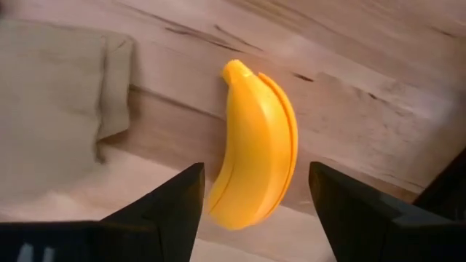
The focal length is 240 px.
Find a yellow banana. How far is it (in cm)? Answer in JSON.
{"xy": [256, 146], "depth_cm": 11.0}
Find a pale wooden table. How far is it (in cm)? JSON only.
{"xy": [364, 109], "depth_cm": 13.0}
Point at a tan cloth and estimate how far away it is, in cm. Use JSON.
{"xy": [51, 102], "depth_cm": 11.8}
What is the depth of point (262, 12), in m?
0.11
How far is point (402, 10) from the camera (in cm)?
10.8
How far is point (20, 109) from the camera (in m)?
0.12
